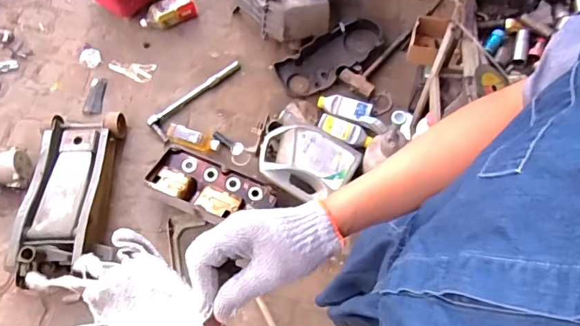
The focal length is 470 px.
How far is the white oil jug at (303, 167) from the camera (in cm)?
148.1
